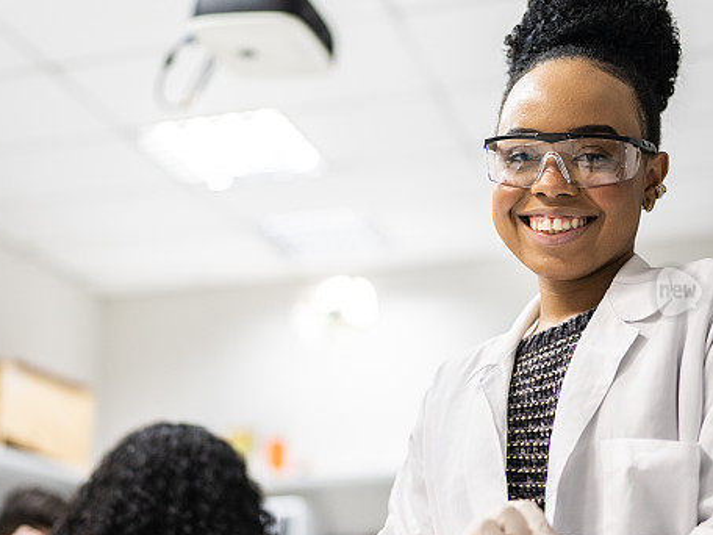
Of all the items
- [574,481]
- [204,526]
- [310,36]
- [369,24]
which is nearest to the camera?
[574,481]

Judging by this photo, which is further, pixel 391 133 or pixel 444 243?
pixel 444 243

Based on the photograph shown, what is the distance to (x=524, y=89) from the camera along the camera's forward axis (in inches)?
40.5

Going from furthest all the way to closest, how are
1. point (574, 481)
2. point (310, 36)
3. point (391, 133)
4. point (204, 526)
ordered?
point (391, 133) > point (310, 36) > point (204, 526) > point (574, 481)

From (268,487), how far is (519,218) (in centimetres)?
435

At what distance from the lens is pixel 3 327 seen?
523 cm

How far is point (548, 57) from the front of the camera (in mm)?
1039

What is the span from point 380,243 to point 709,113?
5.80ft

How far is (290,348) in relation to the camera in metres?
5.69

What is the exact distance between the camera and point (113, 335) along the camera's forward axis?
6054 mm

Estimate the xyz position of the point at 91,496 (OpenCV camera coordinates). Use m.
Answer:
(-0.47, 0.41, 1.98)

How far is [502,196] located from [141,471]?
114cm

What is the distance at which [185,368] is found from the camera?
19.2 feet

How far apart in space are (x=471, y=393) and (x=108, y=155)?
11.4 feet

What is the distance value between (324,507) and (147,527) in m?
3.57

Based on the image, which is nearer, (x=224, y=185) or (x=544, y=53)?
(x=544, y=53)

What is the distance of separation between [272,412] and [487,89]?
2.40 metres

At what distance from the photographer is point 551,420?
3.29 feet

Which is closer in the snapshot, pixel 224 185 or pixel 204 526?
pixel 204 526

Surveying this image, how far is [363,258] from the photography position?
5448mm

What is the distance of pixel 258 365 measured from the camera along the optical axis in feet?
18.8

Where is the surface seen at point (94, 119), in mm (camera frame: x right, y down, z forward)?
(-940, -530, 4050)

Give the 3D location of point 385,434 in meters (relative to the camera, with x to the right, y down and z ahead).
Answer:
(0.14, 0.81, 5.40)
